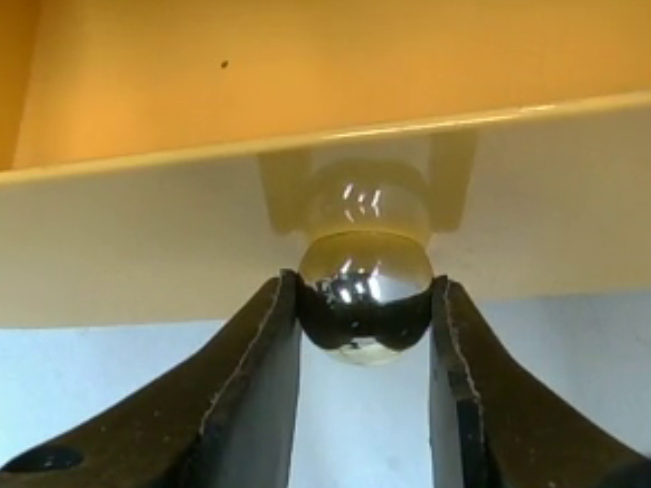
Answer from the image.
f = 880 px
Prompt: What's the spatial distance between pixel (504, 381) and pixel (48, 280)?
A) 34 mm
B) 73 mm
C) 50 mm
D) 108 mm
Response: D

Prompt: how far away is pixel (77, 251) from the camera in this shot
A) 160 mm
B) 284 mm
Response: A

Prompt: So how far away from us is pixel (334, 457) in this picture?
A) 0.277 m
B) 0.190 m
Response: A

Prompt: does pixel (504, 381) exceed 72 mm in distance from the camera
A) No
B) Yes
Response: B

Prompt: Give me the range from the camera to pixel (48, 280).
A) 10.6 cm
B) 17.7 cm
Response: B

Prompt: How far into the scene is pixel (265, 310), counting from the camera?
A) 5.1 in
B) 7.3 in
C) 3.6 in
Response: A

